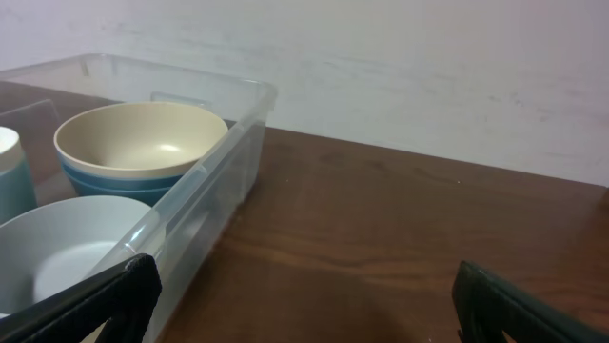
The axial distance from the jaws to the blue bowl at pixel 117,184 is 16.4 cm.
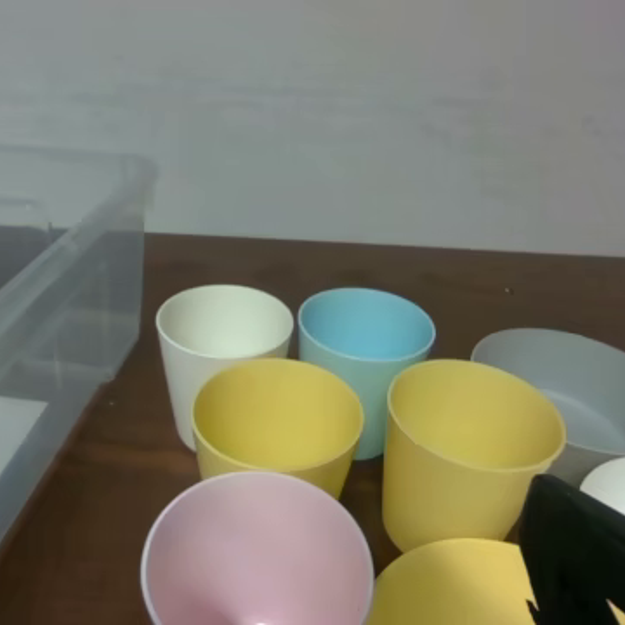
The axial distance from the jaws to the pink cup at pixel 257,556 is 9.6 cm.
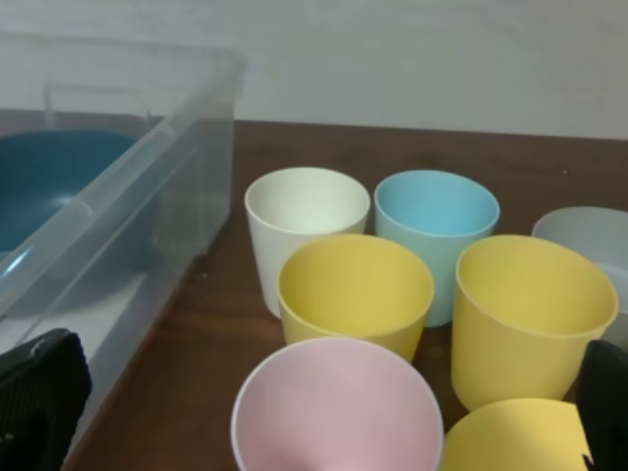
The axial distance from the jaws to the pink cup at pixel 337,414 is 9.6 cm.
